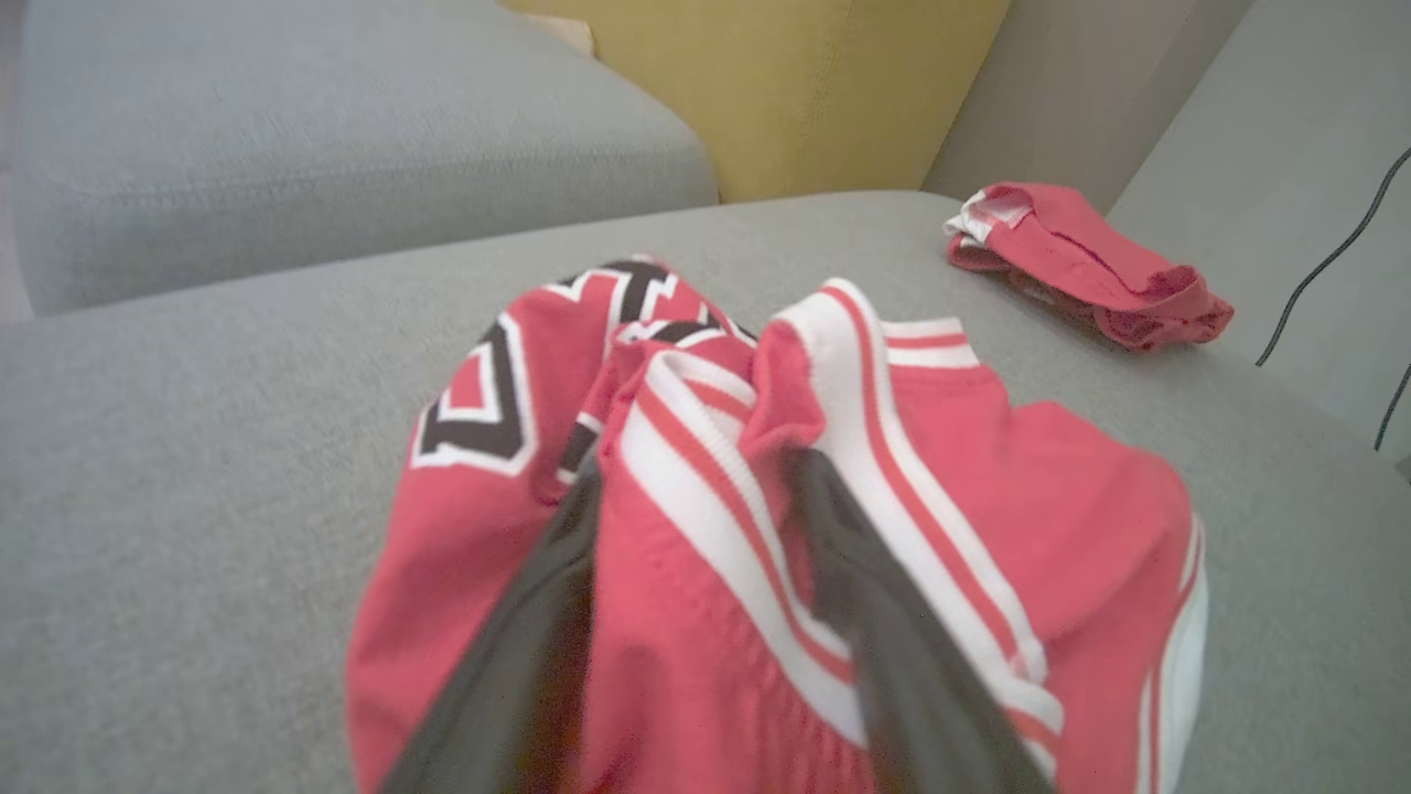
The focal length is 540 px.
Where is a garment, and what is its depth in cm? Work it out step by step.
Location: (1031, 233)
Opposite edges: (964, 203), (1224, 327)
Span in the image = √((1224 - 964)² + (327 - 203)²) = 288 px
Physical span ≈ 17.7 cm
Depth = focal length × physical span / span in the image = 540 × 17.7 / 288 = 33.2 cm
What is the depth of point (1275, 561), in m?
0.22
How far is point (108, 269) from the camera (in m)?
0.30
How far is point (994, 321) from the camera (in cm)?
30.0
